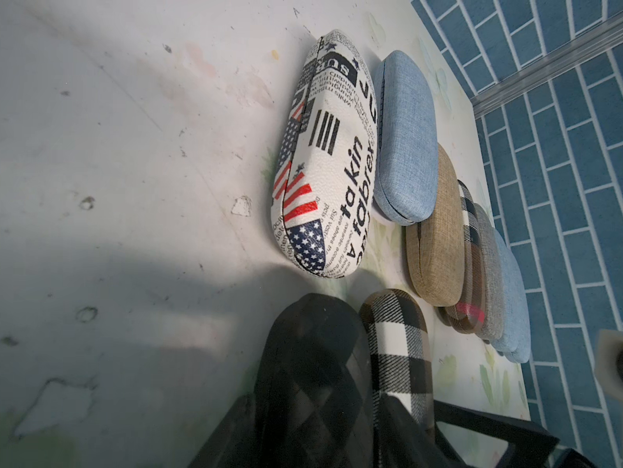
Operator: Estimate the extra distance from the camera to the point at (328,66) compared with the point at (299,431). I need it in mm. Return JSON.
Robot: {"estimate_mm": 69}
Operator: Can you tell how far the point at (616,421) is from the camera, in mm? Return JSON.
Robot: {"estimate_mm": 385}
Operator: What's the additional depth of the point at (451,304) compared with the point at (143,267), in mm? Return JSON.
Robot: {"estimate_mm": 122}
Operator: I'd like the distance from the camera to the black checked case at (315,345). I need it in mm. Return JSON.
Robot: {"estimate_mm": 100}
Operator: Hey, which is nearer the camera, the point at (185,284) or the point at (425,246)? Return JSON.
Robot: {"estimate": "point at (185,284)"}
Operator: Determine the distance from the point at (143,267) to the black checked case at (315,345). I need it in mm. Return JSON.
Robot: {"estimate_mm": 71}
